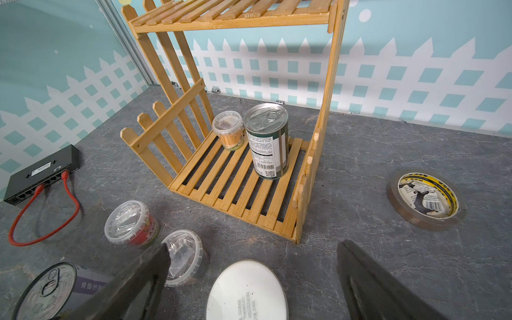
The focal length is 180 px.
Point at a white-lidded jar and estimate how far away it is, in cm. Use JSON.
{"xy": [246, 291], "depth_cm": 19.4}
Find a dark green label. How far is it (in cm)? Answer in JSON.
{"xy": [267, 142], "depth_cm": 29.9}
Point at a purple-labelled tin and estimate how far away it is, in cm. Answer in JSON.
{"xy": [47, 288], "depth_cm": 24.8}
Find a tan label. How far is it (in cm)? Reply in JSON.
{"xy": [228, 130], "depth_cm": 38.7}
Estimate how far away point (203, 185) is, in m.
0.388
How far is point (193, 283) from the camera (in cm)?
28.3
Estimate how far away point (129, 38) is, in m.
0.700
